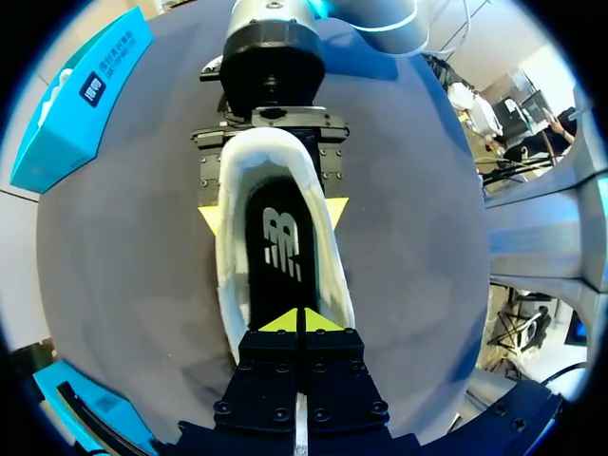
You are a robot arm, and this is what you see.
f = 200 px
Weighing the surface at (415, 163) against the surface at (273, 119) for camera distance, the nearer is the surface at (273, 119).
Given the surface at (420, 128) and the surface at (195, 105), the farther one from the lens is the surface at (420, 128).
Looking through the camera, the surface at (352, 120) is about twenty-two centimetres away.
